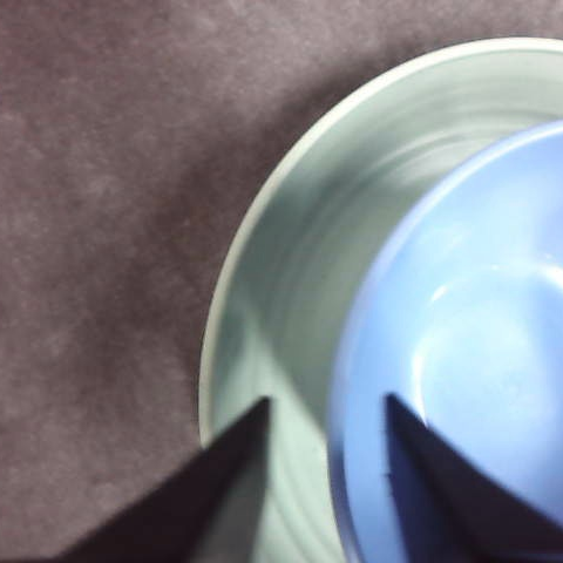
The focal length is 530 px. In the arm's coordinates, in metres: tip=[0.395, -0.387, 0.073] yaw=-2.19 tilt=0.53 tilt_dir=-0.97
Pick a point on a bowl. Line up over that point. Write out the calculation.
Bowl: at (533, 353)
Where the gripper would land: (334, 410)
Offset right in the picture ≈ 0.066 m
Offset up in the picture ≈ 0.013 m
Picture right, in the arm's axes = (cos(yaw), sin(yaw)) = (cos(-2.19), sin(-2.19)) = (-0.580, -0.814)
Picture up, in the arm's axes = (-sin(yaw), cos(yaw)) = (0.814, -0.580)
Move = offset right · picture right + offset up · picture up = 0.066 · (-0.580, -0.814) + 0.013 · (0.814, -0.580) = (-0.028, -0.061) m
Goal = tip + move = (0.395, -0.387) + (-0.028, -0.061) = (0.367, -0.448) m
Length of the move = √((-0.028)² + (-0.061)²) = 0.067 m
Lined up to begin with (within 0.02 m)? 0.067 ≥ 0.02, so no
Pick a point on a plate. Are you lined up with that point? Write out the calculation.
Plate: at (287, 270)
Where the gripper would land: (334, 410)
Offset right in the picture ≈ -0.008 m
Offset up in the picture ≈ 0.036 m
Picture right, in the arm's axes = (cos(yaw), sin(yaw)) = (cos(-2.19), sin(-2.19)) = (-0.580, -0.814)
Picture up, in the arm's axes = (-sin(yaw), cos(yaw)) = (0.814, -0.580)
Move = offset right · picture right + offset up · picture up = -0.008 · (-0.580, -0.814) + 0.036 · (0.814, -0.580) = (0.034, -0.014) m
Goal = tip + move = (0.395, -0.387) + (0.034, -0.014) = (0.429, -0.401) m
Length of the move = √(0.034² + (-0.014)²) = 0.037 m
Lined up (within 0.02 m)? 0.037 ≥ 0.02, so no
